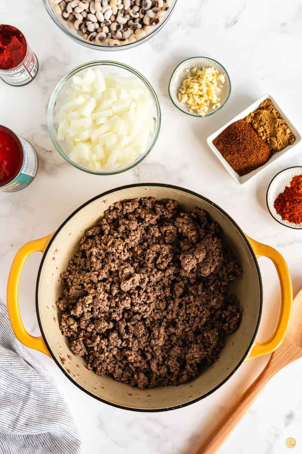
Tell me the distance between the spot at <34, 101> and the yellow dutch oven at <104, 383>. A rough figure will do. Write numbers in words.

three hundred sixty-six millimetres

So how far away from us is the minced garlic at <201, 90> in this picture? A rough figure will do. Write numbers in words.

five hundred eighty-eight millimetres

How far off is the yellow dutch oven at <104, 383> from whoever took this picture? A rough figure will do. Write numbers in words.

five hundred fifty-eight millimetres

